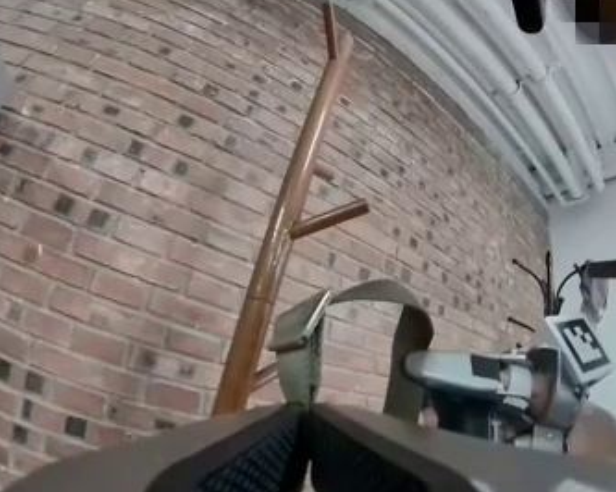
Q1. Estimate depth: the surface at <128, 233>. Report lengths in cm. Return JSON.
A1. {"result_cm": 51.1}

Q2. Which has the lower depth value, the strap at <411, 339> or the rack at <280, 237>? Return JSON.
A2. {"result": "strap"}

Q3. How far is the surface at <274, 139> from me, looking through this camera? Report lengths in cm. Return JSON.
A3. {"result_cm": 71.8}

